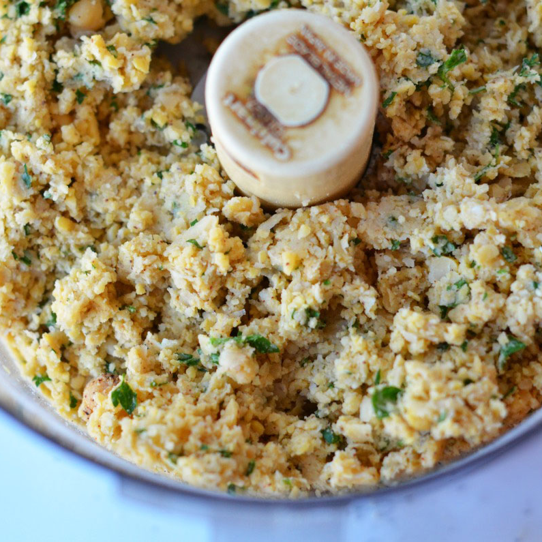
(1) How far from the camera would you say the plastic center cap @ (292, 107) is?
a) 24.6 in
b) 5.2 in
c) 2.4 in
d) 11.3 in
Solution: d) 11.3 in
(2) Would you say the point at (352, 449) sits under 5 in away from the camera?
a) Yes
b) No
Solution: b) No
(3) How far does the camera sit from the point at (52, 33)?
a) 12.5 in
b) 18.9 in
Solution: a) 12.5 in
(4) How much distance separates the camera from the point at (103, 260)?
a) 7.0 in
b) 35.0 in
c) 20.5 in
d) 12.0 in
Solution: d) 12.0 in
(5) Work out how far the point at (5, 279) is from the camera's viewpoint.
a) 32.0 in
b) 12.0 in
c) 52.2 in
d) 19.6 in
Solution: b) 12.0 in
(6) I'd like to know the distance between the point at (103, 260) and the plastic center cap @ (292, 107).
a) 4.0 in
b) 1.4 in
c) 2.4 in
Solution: c) 2.4 in
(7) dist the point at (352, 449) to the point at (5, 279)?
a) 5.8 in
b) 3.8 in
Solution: b) 3.8 in
